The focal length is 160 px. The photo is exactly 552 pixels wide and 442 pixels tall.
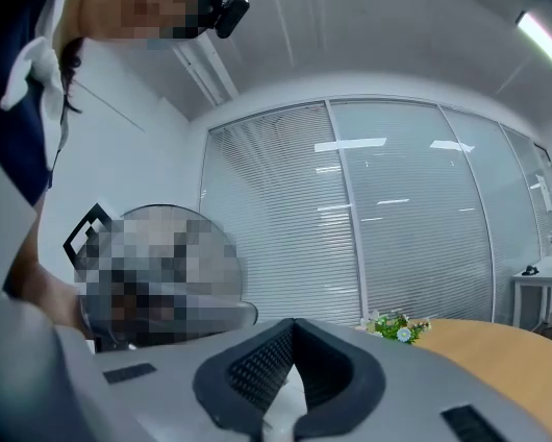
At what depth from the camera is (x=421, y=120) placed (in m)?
0.811

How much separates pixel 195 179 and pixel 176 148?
0.390 meters

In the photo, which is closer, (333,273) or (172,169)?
(333,273)

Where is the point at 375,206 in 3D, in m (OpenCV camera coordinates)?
(0.577, -0.092, 0.809)

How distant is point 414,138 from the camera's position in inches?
31.82

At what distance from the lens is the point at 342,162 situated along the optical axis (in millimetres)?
914

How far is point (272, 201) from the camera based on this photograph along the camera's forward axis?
99.7 cm

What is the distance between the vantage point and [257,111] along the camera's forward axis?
114.9 cm

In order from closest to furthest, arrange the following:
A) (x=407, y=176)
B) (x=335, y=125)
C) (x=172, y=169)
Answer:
1. (x=407, y=176)
2. (x=335, y=125)
3. (x=172, y=169)

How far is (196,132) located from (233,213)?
923 mm

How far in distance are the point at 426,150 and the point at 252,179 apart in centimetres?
124.5

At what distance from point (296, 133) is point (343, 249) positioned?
2.803 feet

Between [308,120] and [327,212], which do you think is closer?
[327,212]

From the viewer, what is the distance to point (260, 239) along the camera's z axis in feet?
3.166

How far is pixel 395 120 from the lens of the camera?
2.872 feet

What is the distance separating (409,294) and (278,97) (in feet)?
5.603

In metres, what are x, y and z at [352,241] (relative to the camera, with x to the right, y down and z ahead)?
(0.436, 0.113, 0.824)

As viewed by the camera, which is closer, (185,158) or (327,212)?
(327,212)

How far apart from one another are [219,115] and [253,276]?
1397 millimetres

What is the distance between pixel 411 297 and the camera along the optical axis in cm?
63.0

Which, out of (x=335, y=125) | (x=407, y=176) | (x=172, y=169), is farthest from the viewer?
(x=172, y=169)

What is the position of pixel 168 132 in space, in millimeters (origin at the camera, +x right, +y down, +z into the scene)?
(-914, -741, 1138)

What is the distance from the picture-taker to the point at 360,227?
0.811 metres
